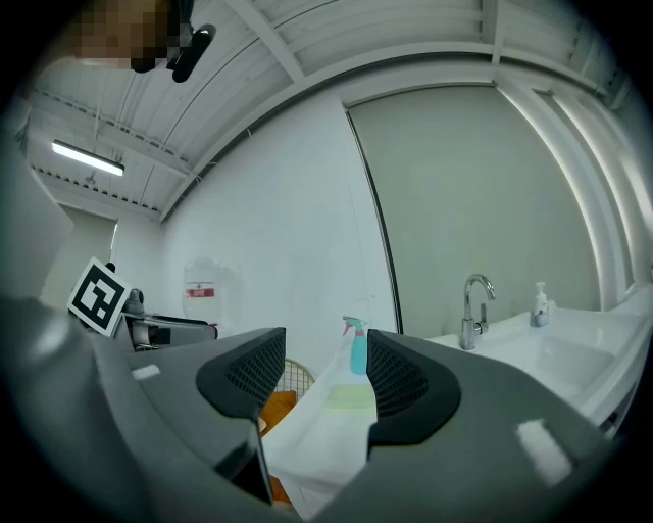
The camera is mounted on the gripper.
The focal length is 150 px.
1. How much deeper does point (217, 225) sit in the image than point (272, 204)?
Point (217, 225) sits deeper in the scene than point (272, 204), by 10.7in.
2. Camera distance of point (382, 295)?
Point (382, 295) lies at roughly 22.4in from the camera.
3. Check: point (205, 240) nearer than 21in to camera?
No.
4. In this picture, how far from the camera is point (189, 290)?
In camera coordinates, point (189, 290) has a depth of 31.2in.
5. Point (273, 186) is how far from the camera?
Measured from the camera, point (273, 186) is 36.6in away.
6. Between point (217, 225) and point (273, 186), what's the distance?
The Euclidean distance from point (217, 225) to point (273, 186) measures 26.8in.
